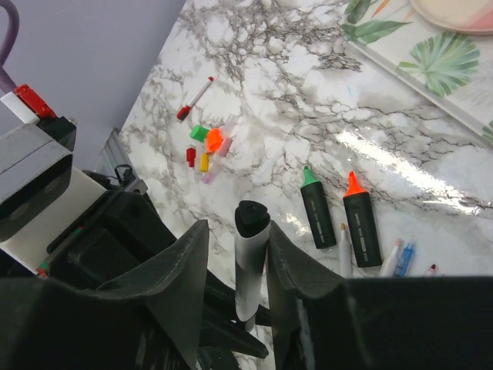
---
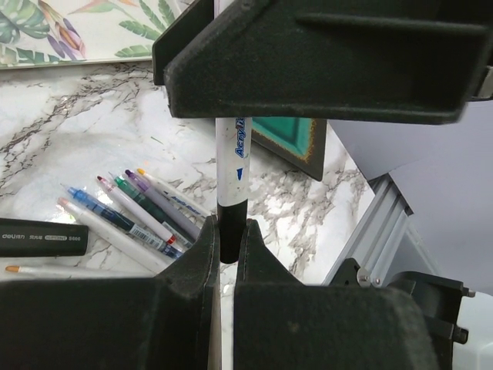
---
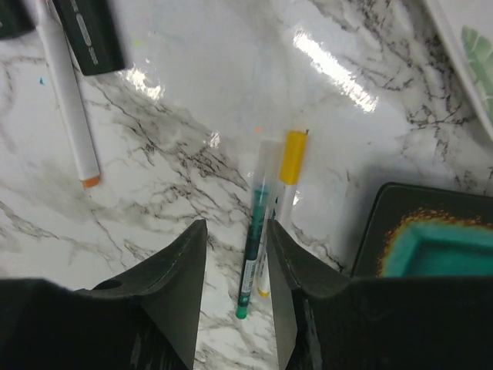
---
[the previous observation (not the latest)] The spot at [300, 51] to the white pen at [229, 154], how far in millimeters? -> Approx. 43 millimetres
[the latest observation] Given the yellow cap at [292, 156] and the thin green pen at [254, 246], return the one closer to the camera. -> The yellow cap
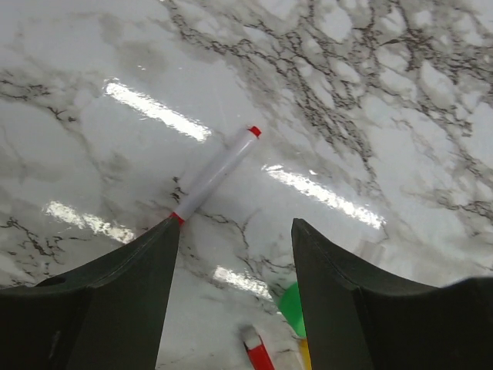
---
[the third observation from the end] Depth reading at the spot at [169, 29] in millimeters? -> Approx. 91 millimetres
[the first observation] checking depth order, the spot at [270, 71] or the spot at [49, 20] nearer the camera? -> The spot at [270, 71]
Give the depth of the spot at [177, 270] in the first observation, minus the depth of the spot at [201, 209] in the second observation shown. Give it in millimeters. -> -219 millimetres
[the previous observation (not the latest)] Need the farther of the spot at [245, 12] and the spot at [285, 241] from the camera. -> The spot at [245, 12]
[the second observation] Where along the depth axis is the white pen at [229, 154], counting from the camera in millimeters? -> Approx. 105 millimetres
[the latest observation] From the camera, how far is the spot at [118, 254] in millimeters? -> Approx. 99 millimetres
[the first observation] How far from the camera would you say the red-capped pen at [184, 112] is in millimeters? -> Approx. 587 millimetres
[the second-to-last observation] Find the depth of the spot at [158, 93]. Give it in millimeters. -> Approx. 176 millimetres
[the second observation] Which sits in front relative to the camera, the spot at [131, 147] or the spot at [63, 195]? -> The spot at [63, 195]
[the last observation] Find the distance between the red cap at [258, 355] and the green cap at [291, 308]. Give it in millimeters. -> Approx. 38 millimetres
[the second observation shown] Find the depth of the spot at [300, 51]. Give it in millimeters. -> Approx. 74 millimetres
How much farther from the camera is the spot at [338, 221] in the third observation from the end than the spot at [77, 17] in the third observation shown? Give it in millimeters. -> 292 millimetres
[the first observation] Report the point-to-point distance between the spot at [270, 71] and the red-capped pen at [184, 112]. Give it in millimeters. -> Approx. 205 millimetres
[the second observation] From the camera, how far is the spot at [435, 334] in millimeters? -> Approx. 241 millimetres
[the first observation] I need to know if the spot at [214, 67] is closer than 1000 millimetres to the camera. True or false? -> True
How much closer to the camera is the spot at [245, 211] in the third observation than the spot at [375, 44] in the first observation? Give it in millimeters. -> 141 millimetres
